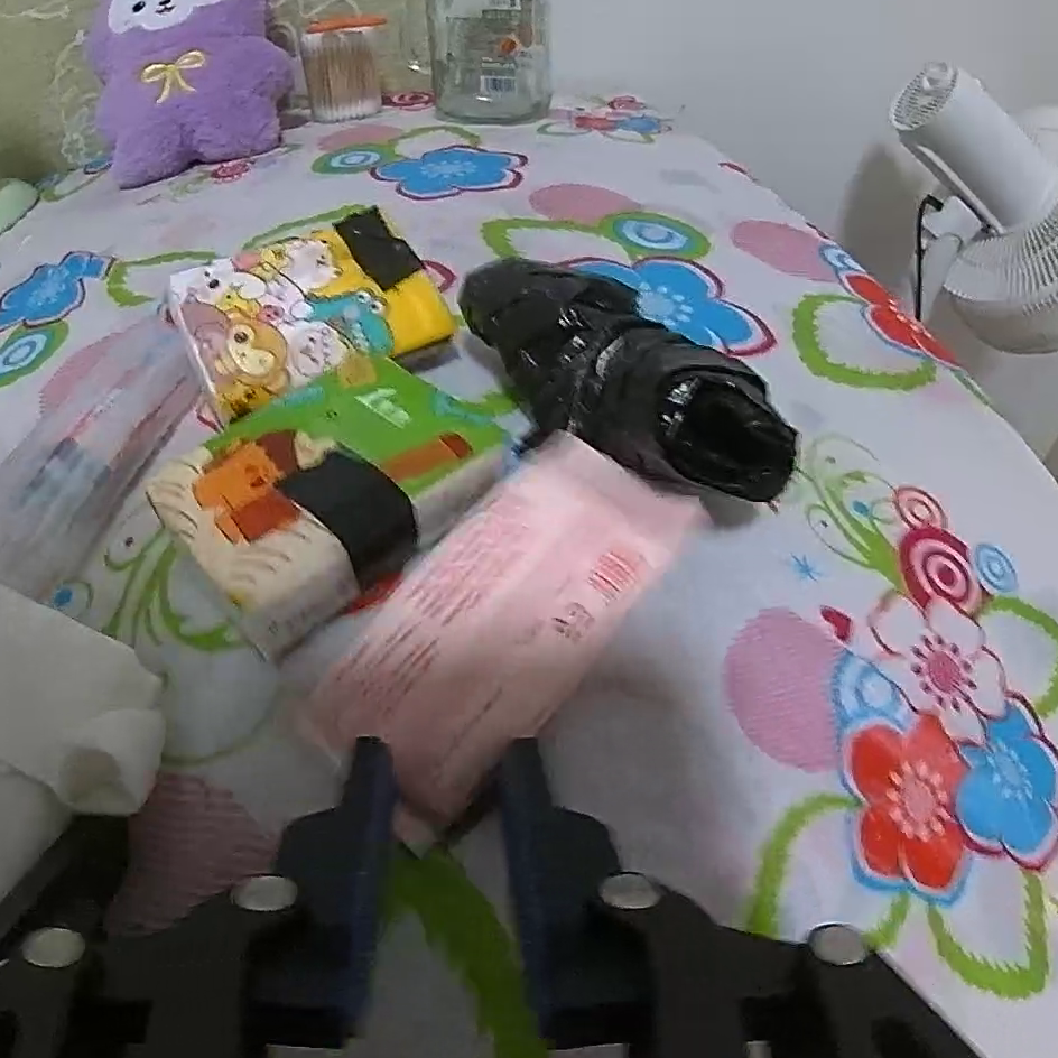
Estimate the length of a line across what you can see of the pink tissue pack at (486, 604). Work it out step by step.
Real span: about 4.0 cm
Edges: (427, 554), (578, 682)
Span in the image = sqrt((578 - 427)^2 + (682 - 554)^2) = 198 px
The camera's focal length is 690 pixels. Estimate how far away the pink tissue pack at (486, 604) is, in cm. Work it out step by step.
Depth = focal length * real span / span in the image = 690 * 4.0 / 198 = 13.9 cm
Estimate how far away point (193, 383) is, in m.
0.206
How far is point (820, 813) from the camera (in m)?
0.116
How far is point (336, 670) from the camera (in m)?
0.135
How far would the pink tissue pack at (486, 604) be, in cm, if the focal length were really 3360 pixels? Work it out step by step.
Depth = focal length * real span / span in the image = 3360 * 4.0 / 198 = 67.9 cm
